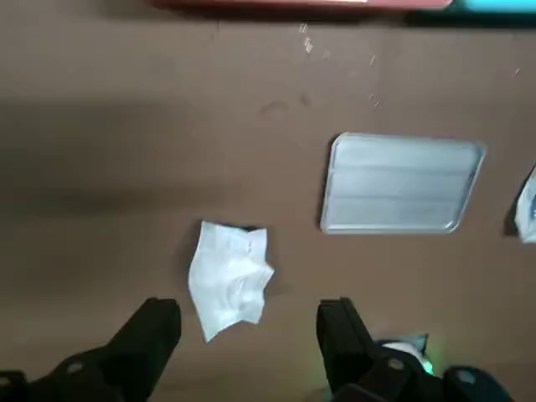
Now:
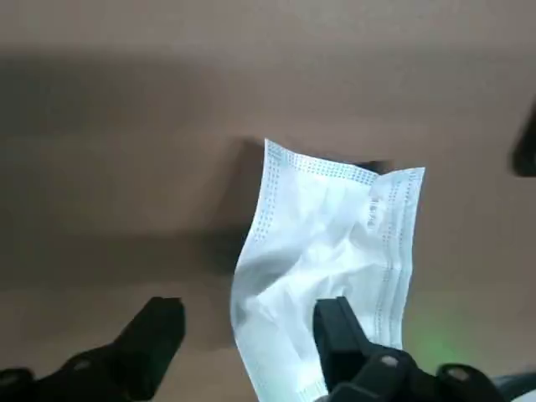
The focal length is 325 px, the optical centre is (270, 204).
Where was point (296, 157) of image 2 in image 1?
[214, 226]
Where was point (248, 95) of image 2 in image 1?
[199, 203]
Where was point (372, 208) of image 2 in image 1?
[249, 245]
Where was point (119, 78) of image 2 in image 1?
[153, 199]
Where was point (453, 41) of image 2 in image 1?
[277, 182]
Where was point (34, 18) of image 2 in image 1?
[128, 183]
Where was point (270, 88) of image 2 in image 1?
[207, 200]
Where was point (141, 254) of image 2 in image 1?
[157, 264]
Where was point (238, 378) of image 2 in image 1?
[202, 332]
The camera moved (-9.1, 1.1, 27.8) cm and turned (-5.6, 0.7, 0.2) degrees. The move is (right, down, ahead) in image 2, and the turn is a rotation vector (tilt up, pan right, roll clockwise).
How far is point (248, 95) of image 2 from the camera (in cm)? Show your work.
Same point in image 1: (199, 203)
Lens distortion: small
With the camera's turn undone = (199, 203) rotated by (5.6, -0.7, -0.2) degrees = (194, 171)
Disparity in y = 171 - 95 = 76 px
Pixels from centre = 171 - 204 = -33 px
Depth = (focal length · move down - pixels from centre · move ahead) / disparity = (325 · 1.1 - (-33) · 27.8) / 76 = (357.5 - (-917.4)) / 76 = 1274.9 / 76 = 16.8 cm
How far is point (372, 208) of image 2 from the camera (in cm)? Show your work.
Same point in image 1: (249, 245)
Lens distortion: small
With the camera's turn undone = (249, 245) rotated by (5.6, -0.7, -0.2) degrees = (245, 213)
Disparity in x = 245 - 372 = -127 px
Pixels from centre = 245 - 270 = -25 px
Depth = (focal length · move right - pixels from centre · move ahead) / disparity = (325 · (-9.1) - (-25) · 27.8) / (-127) = (-2957.5 - (-695)) / (-127) = -2262.5 / (-127) = 17.8 cm
